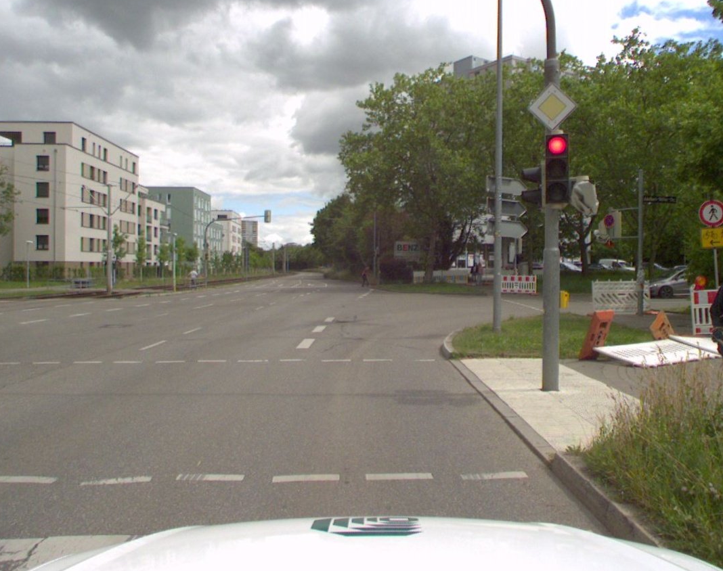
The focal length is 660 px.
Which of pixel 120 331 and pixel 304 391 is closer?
pixel 304 391

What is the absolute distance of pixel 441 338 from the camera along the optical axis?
1399 centimetres

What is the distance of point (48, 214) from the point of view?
70918mm

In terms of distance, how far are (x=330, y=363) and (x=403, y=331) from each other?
16.9ft

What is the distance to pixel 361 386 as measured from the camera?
338 inches

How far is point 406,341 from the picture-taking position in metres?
13.6

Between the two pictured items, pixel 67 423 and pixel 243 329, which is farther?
pixel 243 329

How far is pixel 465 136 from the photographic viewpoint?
48.0 meters

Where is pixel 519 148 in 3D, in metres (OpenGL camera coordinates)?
(9.47, 8.16, -39.49)

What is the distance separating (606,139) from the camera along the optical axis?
34.1 m

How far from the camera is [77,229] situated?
7440 cm

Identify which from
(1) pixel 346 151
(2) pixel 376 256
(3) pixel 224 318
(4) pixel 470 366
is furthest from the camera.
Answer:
(2) pixel 376 256

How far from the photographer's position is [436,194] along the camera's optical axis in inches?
1845

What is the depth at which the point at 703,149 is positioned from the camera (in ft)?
51.6

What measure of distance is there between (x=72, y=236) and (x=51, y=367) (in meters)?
68.7

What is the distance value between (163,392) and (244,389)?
100cm

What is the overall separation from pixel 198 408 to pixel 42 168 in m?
73.1

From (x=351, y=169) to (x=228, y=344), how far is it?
29.9m

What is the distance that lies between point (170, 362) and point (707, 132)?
542 inches

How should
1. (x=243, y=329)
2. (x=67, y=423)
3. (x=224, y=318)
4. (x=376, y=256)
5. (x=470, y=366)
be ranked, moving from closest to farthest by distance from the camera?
(x=67, y=423) → (x=470, y=366) → (x=243, y=329) → (x=224, y=318) → (x=376, y=256)

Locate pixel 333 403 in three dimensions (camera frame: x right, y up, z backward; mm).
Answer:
(-340, -1350, -7641)

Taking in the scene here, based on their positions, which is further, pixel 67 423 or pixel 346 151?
pixel 346 151

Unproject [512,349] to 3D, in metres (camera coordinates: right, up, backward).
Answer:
(2.56, -1.07, -11.26)
